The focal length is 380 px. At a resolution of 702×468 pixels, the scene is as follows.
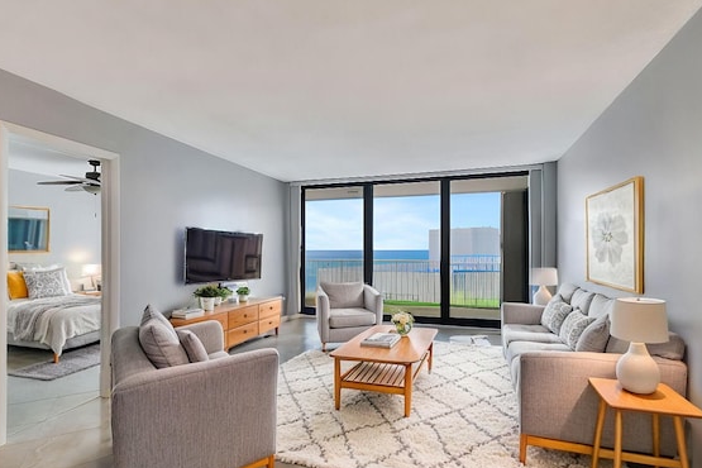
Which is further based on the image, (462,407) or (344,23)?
(462,407)

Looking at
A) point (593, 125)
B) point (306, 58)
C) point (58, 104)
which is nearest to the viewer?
point (306, 58)

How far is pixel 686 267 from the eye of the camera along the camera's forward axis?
2.07 m

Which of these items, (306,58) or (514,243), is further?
(514,243)

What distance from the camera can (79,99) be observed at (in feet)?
9.92

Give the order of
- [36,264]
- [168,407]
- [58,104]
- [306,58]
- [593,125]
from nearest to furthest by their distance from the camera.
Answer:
[168,407], [306,58], [58,104], [593,125], [36,264]

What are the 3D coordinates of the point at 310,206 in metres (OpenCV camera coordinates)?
(-0.73, -0.49, 6.92)

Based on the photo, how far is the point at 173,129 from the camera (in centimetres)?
381

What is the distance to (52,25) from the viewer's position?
2033 mm

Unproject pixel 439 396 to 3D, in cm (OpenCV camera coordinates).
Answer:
(75, 137, 321)

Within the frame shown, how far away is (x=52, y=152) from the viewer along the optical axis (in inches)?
182

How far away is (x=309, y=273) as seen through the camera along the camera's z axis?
22.8 feet

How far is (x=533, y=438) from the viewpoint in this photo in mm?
2253

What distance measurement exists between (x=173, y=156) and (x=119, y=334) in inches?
92.3

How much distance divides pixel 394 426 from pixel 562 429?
1065 mm

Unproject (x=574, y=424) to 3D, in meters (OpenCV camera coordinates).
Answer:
(1.28, 1.09, 2.18)

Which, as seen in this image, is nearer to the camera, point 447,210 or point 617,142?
point 617,142

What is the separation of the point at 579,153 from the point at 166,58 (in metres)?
4.02

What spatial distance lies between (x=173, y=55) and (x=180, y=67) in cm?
17

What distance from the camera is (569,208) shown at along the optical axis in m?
4.56

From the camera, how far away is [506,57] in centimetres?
238

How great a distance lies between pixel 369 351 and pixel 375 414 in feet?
1.61

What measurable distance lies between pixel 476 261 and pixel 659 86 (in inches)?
160
